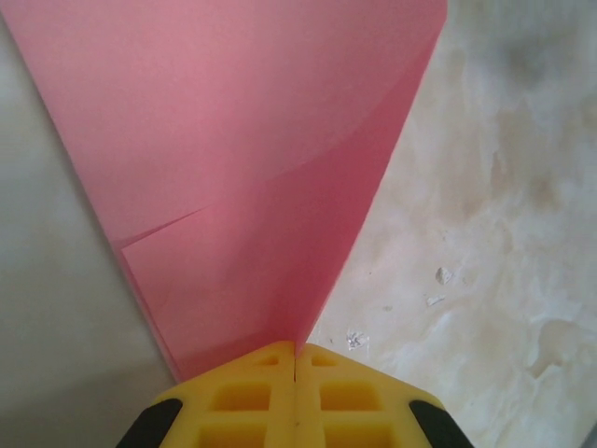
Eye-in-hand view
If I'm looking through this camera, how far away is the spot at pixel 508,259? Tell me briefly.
Looks like 16.4 cm.
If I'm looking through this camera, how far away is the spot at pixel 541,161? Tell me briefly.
Looks like 17.8 cm.
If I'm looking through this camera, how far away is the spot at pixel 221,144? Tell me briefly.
Looks like 9.2 cm.
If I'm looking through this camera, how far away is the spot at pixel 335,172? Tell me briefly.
Looks like 11.2 cm.
